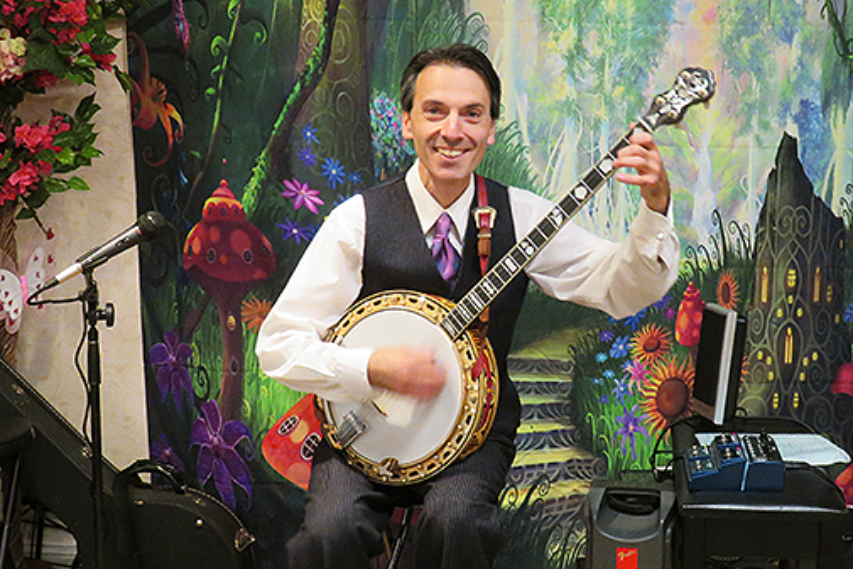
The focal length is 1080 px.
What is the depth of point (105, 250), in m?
2.48
